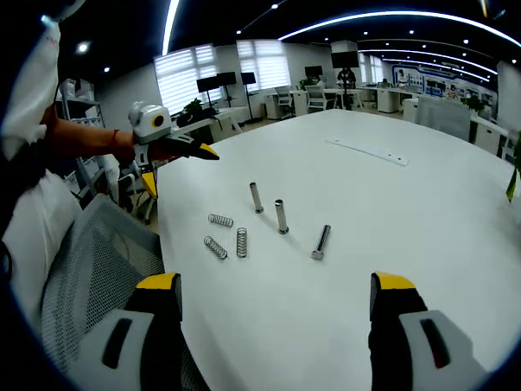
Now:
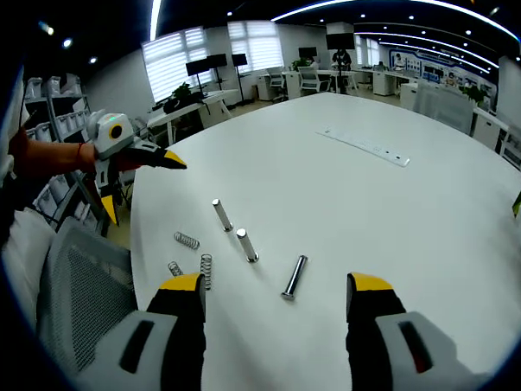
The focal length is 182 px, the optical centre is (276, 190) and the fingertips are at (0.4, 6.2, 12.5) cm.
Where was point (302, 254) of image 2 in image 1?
[326, 224]
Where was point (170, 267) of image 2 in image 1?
[206, 242]
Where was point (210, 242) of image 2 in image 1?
[243, 221]
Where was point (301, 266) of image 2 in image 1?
[325, 233]
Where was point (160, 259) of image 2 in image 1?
[190, 239]
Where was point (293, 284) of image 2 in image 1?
[320, 245]
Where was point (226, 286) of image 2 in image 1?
[261, 253]
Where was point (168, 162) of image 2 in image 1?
[203, 153]
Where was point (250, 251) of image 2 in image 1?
[284, 220]
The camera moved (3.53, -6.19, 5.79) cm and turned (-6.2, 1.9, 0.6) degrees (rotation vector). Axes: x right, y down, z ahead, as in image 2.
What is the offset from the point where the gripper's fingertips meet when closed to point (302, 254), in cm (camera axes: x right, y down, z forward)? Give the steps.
Match in image 1: (326, 224)
Lens distortion: small
Corrected for the turn = (326, 224) rotated by (6.2, -1.9, -0.6) degrees = (319, 203)
Shift in y = 203 − 254 = -51 px
Pixels from centre = 203 − 190 = 13 px
Depth = (focal length × move down − pixels from centre × move ahead) ÷ shift = (182 × (-6.19) − 13 × 5.79) ÷ (-51) = (-1126.58 − 75.27) ÷ (-51) = -1201.85 ÷ (-51) = 23.6 cm
Right of the camera ≈ 3.5 cm
Down from the camera ≈ 8.7 cm
Offset = (right, down, depth) − fingertips = (3.5, 8.7, 23.6) − (0.4, 6.2, 12.5) = (3.1, 2.5, 11.1) cm
Is that point where the fingertips would close? no
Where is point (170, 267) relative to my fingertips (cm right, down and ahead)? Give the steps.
Match in image 1: (206, 242)
Lens distortion: too large to triangulate
Depth by eye ≈ 23.0 cm
Right of the camera ≈ -16.4 cm
Down from the camera ≈ 11.9 cm
Offset = (right, down, depth) − fingertips = (-16.4, 11.9, 23.0) − (0.4, 6.2, 12.5) = (-16.8, 5.7, 10.5) cm
Is that point where the fingertips would close? no
